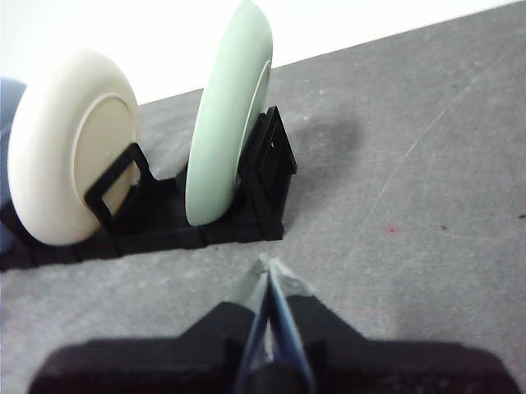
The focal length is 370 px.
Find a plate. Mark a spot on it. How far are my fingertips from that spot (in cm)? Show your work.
Where the fingertips would meet: pixel (269, 267), depth ≈ 13.4 cm
Plate: pixel (76, 121), depth ≈ 31.7 cm
Forward = object depth − fingertip depth = 31.7 − 13.4 = 18.3 cm
Right of the fingertips ≈ -16.4 cm
Down from the fingertips ≈ -9.0 cm
Straight-line distance = √(forward² + right² + down²) = √(18.3² + (-16.4)² + (-9.0)²) = 26.2 cm
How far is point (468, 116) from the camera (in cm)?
38.6
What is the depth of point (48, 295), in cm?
37.2
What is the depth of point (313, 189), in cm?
37.4
